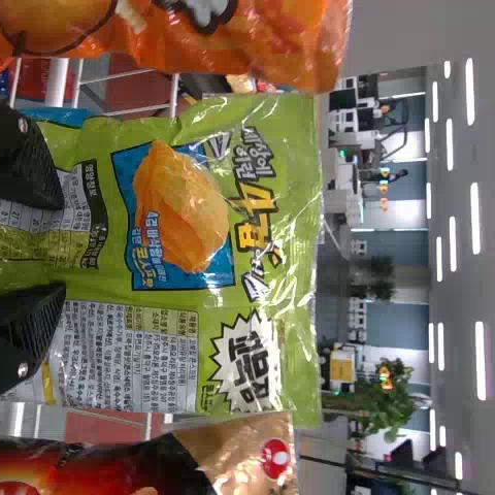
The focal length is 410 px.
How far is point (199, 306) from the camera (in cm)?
17.1
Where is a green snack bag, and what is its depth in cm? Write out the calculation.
Pixel: (180, 241)
Opposite edges: (94, 118), (94, 406)
Size in the image = 406 - 118 = 288 px
Real size: about 12.4 cm
Depth = focal length * real size / size in the image = 410 * 12.4 / 288 = 17.7 cm
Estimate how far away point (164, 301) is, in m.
0.17
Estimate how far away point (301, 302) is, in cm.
19.3
